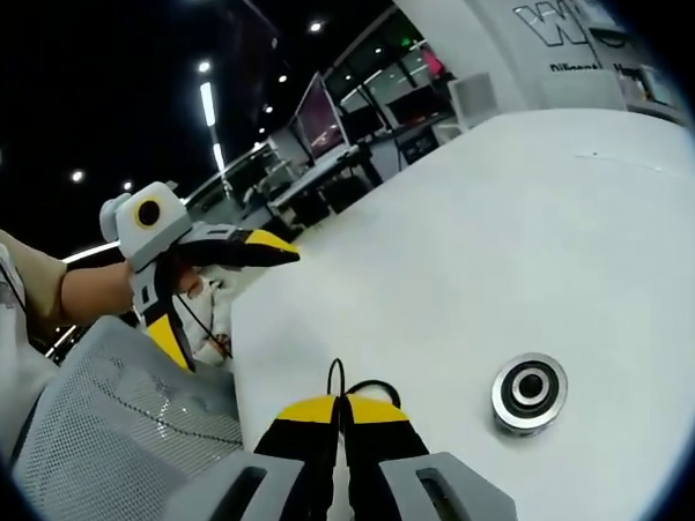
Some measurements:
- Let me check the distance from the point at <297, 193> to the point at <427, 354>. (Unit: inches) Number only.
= 18.8
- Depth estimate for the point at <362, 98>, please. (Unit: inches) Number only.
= 129.5
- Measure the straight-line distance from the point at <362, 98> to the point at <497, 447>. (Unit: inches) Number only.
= 164.9
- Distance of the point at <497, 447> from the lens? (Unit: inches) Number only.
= 3.0
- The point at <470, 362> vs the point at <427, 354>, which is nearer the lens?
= point at <470, 362>
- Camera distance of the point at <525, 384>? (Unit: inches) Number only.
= 3.2
